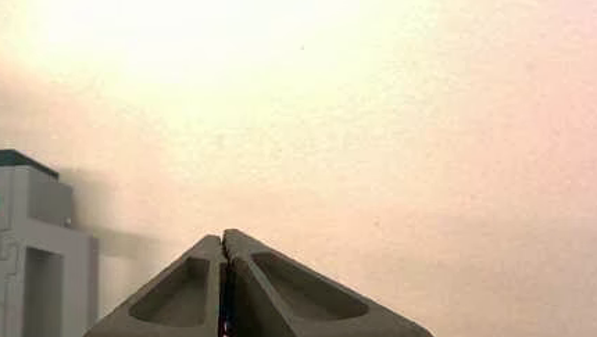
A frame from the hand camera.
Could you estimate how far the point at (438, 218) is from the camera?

approximately 40.3cm

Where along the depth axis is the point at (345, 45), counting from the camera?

approximately 42.6cm

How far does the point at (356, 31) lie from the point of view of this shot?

approximately 42.9cm

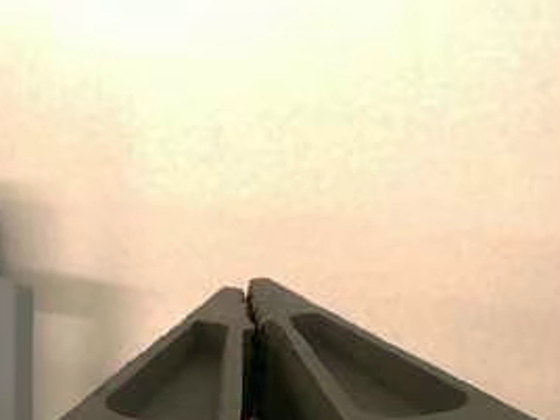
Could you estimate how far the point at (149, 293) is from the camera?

approximately 39.6cm

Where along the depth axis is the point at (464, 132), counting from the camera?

approximately 40.0cm

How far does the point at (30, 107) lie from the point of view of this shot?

approximately 41.5cm

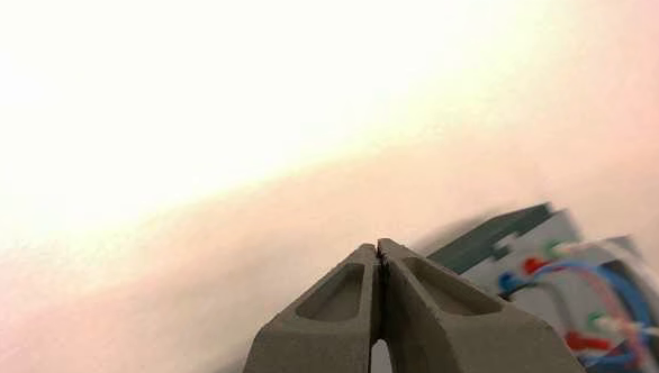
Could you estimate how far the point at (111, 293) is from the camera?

approximately 35.0cm

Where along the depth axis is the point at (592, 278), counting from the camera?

approximately 33.4cm

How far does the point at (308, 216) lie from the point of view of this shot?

approximately 39.0cm

